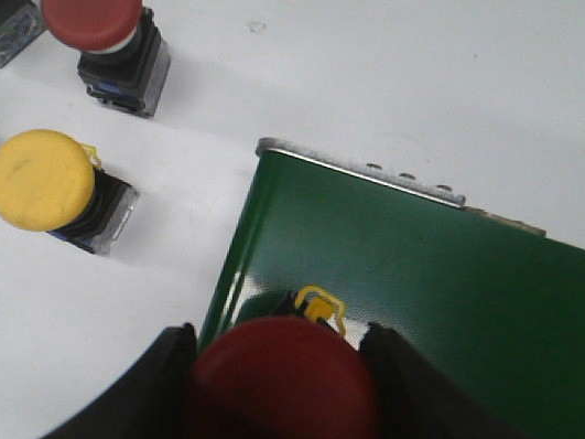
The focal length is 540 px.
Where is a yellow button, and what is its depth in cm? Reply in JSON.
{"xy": [41, 171], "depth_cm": 19.8}
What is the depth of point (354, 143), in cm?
28.0
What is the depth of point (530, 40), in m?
0.291
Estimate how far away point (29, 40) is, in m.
0.282
